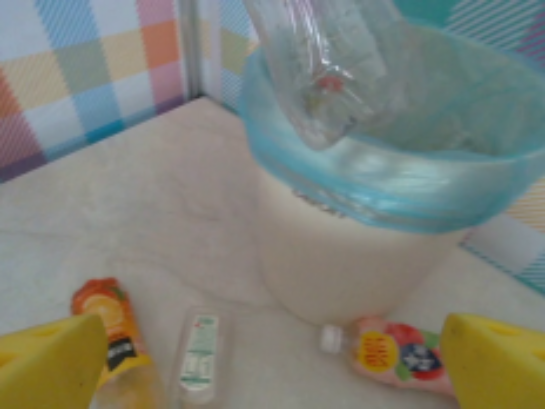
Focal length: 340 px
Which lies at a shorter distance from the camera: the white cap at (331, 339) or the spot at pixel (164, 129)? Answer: The nearer one is the white cap at (331, 339).
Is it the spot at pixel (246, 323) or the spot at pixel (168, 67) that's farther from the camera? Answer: The spot at pixel (168, 67) is the more distant one.
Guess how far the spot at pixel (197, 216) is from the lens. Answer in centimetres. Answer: Approximately 55.1 centimetres.
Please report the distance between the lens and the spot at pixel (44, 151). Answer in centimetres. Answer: 66.2 centimetres from the camera.
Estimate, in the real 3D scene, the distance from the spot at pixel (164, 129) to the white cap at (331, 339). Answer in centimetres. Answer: Just about 54.2 centimetres.
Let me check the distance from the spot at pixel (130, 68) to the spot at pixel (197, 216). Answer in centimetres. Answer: Looks like 38.8 centimetres.
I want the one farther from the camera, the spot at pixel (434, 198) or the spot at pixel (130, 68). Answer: The spot at pixel (130, 68) is further away.
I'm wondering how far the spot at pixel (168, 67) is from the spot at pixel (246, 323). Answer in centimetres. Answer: 61.8 centimetres or so.
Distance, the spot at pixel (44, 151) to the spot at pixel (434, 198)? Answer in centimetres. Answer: roughly 71.8 centimetres
